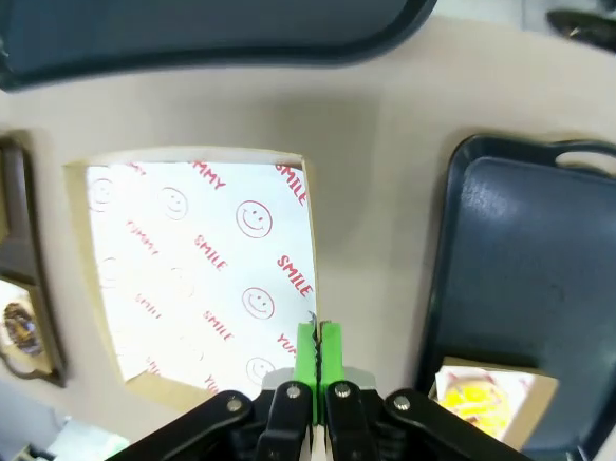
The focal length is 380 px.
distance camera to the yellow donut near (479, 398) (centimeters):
32
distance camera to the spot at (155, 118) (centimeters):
35
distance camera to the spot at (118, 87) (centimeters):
35
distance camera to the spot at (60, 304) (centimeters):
46
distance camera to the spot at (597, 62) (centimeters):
25
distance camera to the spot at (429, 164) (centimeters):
31
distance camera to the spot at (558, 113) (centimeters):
28
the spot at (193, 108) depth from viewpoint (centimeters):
34
